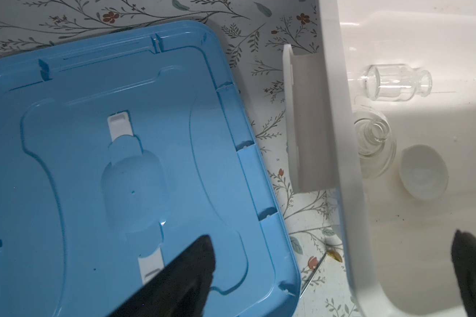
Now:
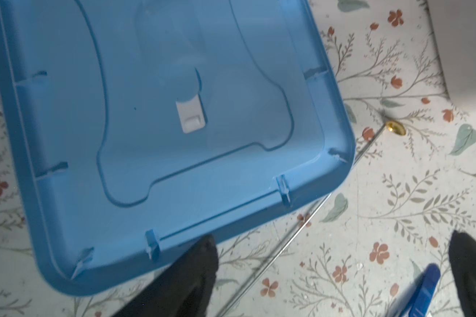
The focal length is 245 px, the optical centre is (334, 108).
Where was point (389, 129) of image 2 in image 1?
[330, 255]
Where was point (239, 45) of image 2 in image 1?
[201, 195]
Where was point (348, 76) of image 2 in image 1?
[295, 211]
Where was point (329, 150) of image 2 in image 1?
[280, 284]
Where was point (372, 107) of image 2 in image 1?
[315, 237]
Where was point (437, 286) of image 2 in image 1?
out of view
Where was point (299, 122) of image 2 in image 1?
[253, 262]
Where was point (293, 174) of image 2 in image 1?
[246, 314]
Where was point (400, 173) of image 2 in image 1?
[340, 296]
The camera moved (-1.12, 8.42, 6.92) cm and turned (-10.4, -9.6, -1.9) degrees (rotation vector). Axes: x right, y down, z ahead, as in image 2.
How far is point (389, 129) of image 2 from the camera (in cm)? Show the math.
Match in image 1: (330, 255)
Lens distortion: small, but non-square pixels can throw off triangulation
Depth ≈ 22.0 cm
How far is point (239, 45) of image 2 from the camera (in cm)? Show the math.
Match in image 1: (201, 195)
Lens distortion: small, but non-square pixels can throw off triangulation
Depth ≈ 21.8 cm
